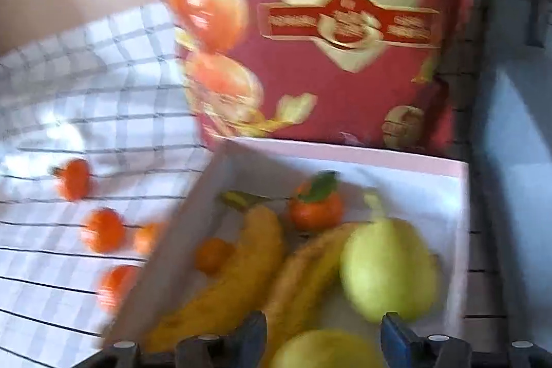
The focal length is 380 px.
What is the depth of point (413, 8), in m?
0.206
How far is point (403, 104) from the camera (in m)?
0.257
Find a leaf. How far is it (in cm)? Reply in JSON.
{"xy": [324, 186], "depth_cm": 28.2}
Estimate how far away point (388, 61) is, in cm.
23.5
